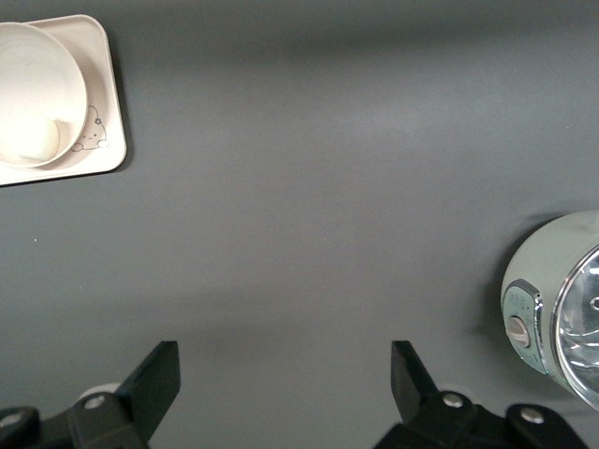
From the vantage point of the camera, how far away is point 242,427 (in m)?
0.59

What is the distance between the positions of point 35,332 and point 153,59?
475mm

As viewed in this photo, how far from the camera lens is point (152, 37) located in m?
0.52

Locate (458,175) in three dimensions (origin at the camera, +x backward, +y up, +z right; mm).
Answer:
(-528, 74, 229)

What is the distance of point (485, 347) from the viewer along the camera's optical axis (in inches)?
22.00

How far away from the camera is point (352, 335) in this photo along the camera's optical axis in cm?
56.4

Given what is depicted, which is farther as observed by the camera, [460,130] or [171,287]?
[171,287]

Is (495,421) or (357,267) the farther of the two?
(357,267)

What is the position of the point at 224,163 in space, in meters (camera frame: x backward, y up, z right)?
(-0.540, 0.093, -0.116)

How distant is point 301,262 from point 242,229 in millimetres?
102

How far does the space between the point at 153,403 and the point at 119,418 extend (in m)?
0.03

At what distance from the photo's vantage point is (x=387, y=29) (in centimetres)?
50.8

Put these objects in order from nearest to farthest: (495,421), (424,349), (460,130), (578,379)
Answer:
(495,421) → (578,379) → (460,130) → (424,349)

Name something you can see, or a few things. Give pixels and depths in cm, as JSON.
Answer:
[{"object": "tray", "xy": [105, 140], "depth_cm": 54.1}, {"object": "bun", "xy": [38, 140], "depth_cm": 54.6}, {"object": "plate", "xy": [29, 65], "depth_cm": 53.4}]

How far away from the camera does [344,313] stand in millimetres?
560

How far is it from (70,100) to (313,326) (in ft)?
1.65

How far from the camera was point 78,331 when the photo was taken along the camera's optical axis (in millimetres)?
581

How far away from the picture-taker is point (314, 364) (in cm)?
57.3
